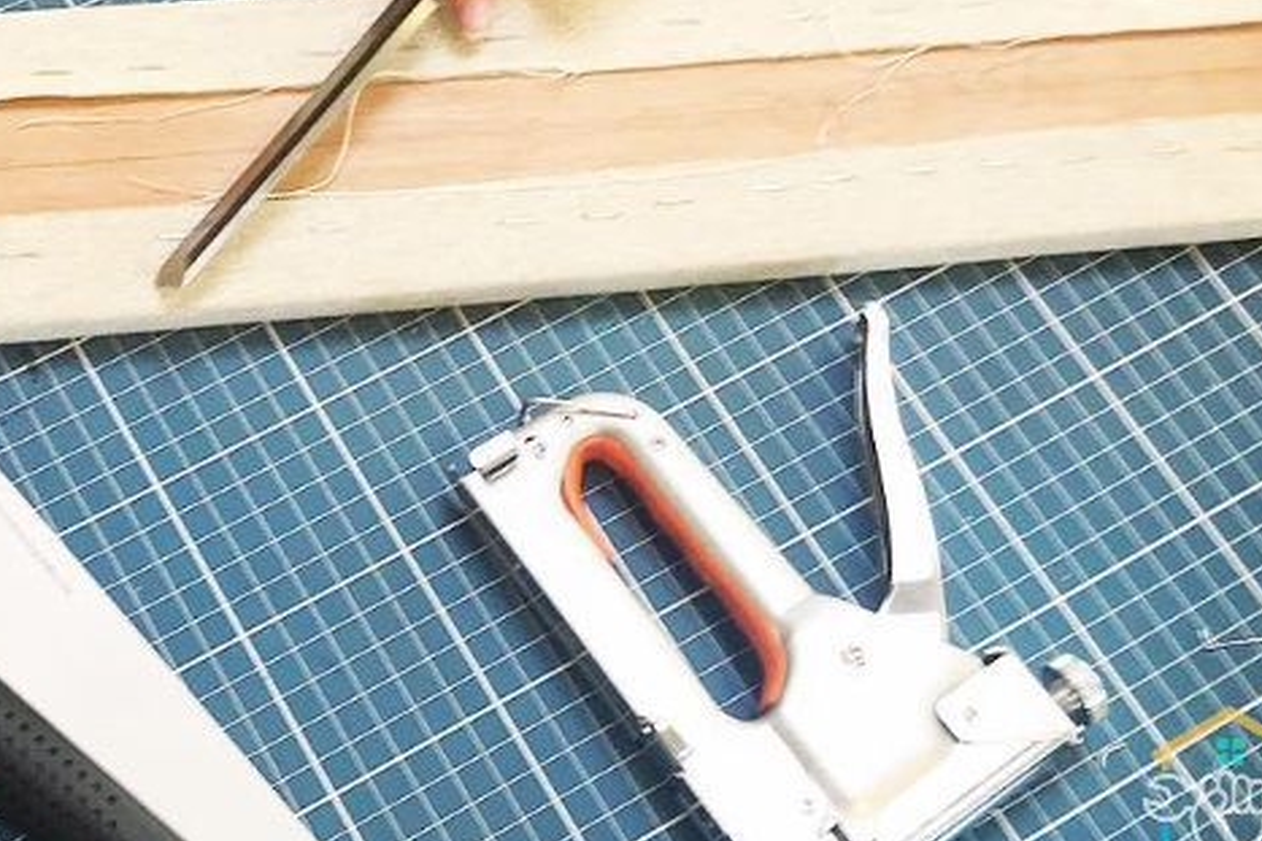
**Question:** Let me know the depth of the staple gun handle at [898, 485]. Tell me briefly.
**Answer:** From the lens, the staple gun handle at [898, 485] is about 837 mm away.

**Question:** Let me know the depth of the metal tool blade. Tell me briefly.
**Answer:** From the lens, the metal tool blade is about 853 mm away.

**Question:** Let me know the depth of the surface at [128, 141]. Tell me briefly.
**Answer:** From the lens, the surface at [128, 141] is about 869 mm away.

